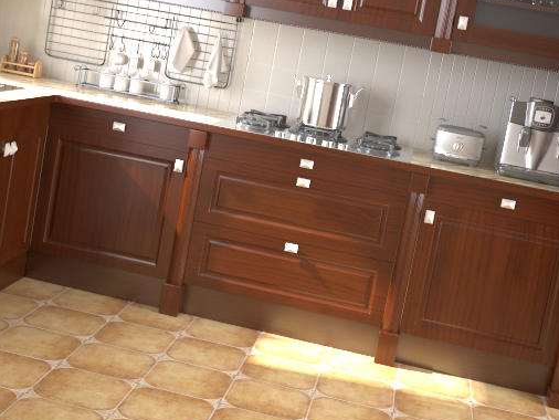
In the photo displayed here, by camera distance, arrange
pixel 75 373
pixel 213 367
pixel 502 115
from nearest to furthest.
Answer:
pixel 75 373
pixel 213 367
pixel 502 115

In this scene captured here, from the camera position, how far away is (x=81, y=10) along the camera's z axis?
14.9 feet

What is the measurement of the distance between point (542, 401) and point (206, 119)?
1.73 m

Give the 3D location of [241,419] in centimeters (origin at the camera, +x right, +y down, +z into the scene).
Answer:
(-12, 67, 319)

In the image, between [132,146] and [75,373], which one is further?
[132,146]

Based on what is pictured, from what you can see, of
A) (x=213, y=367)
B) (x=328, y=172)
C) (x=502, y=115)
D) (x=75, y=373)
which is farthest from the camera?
(x=502, y=115)

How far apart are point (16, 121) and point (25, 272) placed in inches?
30.9

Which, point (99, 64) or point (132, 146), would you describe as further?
point (99, 64)

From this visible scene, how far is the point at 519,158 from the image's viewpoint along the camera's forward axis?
400 cm

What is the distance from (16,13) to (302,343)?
208cm

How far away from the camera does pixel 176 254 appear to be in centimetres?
404

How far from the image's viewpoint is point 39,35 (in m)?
4.60

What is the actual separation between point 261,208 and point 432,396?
979mm

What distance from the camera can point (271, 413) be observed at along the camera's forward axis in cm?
328

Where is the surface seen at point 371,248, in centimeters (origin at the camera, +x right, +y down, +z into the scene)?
(37, 15, 393)

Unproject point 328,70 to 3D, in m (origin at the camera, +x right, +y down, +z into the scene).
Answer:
(0.22, -0.64, 4.42)

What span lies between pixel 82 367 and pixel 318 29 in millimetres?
1631

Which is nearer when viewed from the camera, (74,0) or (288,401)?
(288,401)

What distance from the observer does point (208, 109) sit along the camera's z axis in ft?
14.5

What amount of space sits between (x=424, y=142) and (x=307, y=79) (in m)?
0.67

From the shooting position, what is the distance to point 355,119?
444 centimetres

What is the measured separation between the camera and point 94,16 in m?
4.54

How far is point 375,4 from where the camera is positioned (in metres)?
3.89
